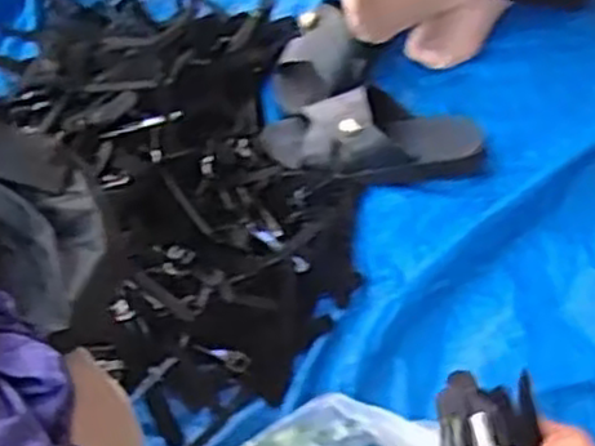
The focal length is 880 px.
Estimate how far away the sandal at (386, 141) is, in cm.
89.8
